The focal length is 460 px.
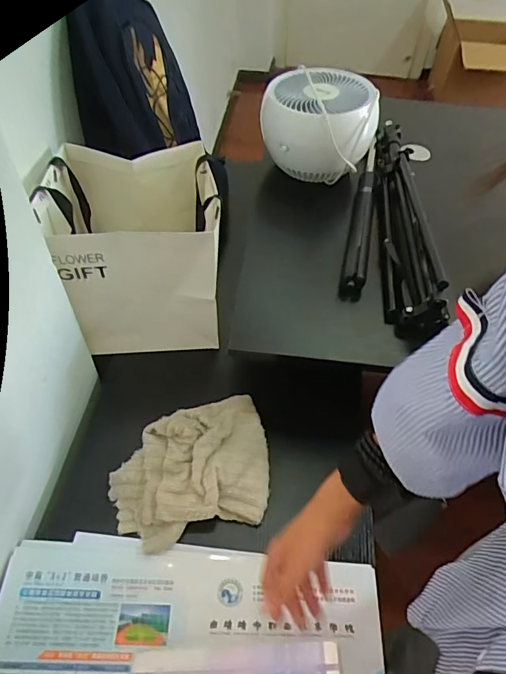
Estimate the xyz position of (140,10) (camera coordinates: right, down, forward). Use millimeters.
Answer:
(-191, -556, 789)

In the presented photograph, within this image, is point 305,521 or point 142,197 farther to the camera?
point 142,197

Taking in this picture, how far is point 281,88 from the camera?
76.5cm

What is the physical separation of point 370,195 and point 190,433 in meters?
0.477

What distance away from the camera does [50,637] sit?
48.6 centimetres

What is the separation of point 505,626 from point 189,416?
41.0cm

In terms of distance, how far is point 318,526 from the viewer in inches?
16.59

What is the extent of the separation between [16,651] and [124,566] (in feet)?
0.412

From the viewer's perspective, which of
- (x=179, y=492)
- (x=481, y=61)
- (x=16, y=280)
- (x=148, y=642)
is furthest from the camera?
(x=481, y=61)

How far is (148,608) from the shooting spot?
1.663 feet

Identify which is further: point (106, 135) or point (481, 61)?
point (481, 61)

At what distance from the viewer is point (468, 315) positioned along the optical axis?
0.343 m

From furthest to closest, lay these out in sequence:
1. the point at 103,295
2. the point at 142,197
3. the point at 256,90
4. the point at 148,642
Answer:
the point at 256,90 → the point at 142,197 → the point at 103,295 → the point at 148,642

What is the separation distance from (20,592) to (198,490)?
21.7 centimetres

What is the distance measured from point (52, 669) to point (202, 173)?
0.630m

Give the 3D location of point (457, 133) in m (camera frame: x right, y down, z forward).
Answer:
(0.402, -0.401, 0.913)

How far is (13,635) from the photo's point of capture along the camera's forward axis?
484 millimetres

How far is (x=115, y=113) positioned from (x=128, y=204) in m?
0.138

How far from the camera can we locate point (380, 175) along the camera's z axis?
0.821 m

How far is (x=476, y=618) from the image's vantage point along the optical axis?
0.381 metres

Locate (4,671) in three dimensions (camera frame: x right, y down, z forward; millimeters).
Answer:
(-250, 335, 465)

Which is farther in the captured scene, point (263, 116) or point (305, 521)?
point (263, 116)

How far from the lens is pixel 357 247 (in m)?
0.677
